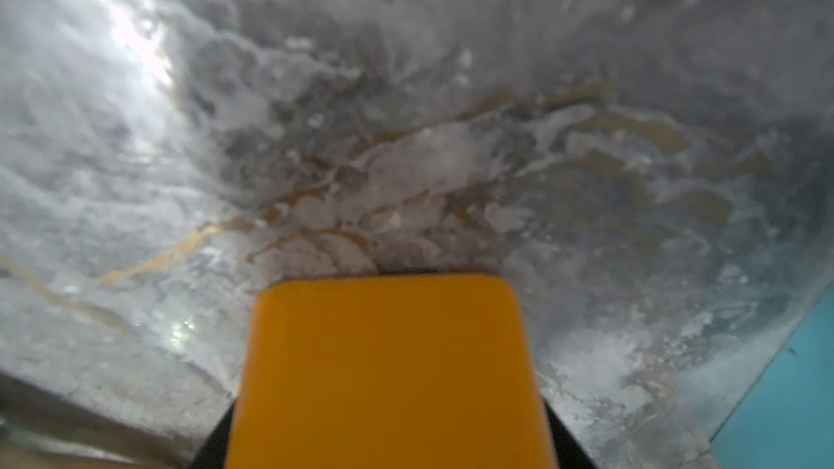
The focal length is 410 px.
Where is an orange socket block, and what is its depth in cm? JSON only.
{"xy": [390, 444], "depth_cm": 5.8}
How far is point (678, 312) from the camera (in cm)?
9.3
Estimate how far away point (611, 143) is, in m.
0.057
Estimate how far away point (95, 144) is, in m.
0.050
